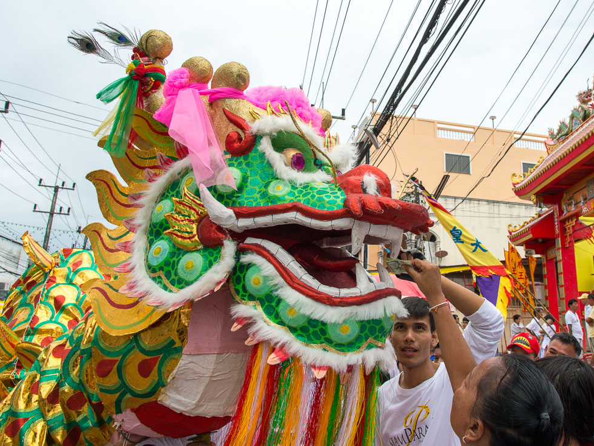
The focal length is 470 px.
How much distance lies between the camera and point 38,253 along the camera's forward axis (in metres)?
3.70

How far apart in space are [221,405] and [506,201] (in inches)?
799

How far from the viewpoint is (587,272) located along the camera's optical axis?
13675 millimetres

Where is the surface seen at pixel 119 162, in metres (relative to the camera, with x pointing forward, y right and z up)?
(2.16, -0.81, 0.27)

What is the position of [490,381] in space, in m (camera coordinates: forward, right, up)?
(1.07, 0.44, -0.36)

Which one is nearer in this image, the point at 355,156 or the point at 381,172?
the point at 381,172

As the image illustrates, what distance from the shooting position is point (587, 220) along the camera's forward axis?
1357 cm

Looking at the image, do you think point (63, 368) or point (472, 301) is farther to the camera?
point (63, 368)

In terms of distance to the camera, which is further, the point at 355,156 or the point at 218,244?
the point at 355,156

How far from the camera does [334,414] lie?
1549 millimetres

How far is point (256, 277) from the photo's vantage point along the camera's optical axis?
1630 millimetres

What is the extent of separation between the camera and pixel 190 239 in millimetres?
1769

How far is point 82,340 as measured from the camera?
2.07 metres

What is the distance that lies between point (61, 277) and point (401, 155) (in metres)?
18.0

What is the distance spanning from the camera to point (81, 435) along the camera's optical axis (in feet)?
7.02

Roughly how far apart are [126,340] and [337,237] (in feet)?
2.96

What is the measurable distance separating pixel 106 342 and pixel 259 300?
2.29 feet

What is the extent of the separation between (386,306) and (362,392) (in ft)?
0.98

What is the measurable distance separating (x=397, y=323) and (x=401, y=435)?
0.46 m

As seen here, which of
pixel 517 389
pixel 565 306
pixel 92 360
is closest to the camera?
pixel 517 389

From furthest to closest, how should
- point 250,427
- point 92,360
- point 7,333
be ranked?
point 7,333
point 92,360
point 250,427

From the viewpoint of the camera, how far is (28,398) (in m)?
2.34

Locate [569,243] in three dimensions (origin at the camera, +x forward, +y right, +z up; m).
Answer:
(10.44, 6.06, -0.45)
